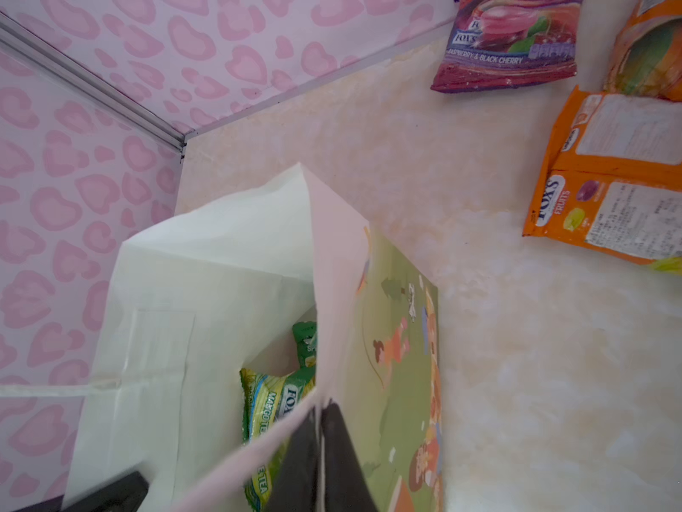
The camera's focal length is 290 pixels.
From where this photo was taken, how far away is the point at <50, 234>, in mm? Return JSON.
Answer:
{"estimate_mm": 461}
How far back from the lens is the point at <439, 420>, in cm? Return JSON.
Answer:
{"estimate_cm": 25.9}
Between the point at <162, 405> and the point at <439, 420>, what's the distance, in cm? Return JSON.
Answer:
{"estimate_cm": 22.2}
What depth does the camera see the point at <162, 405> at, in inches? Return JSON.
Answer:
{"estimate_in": 6.6}
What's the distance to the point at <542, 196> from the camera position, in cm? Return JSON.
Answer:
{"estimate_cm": 27.8}
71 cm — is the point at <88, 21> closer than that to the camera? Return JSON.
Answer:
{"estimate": true}
